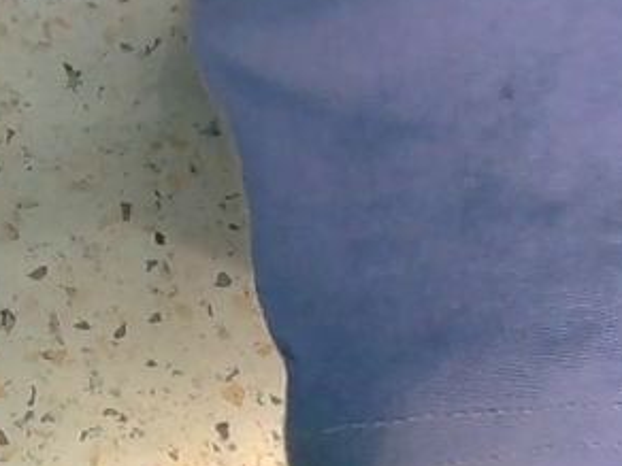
Judging by eye, the hem at (x=525, y=450) is 15.4 cm from the camera.
The camera sees pixel (x=116, y=179) at a depth of 13.6 cm.
From where the picture was taken, pixel (x=358, y=269) is about 14.6 cm away.
The camera sees pixel (x=512, y=167) at a depth of 15.1 cm.
The camera sees pixel (x=77, y=167) at a depth of 13.5 cm.
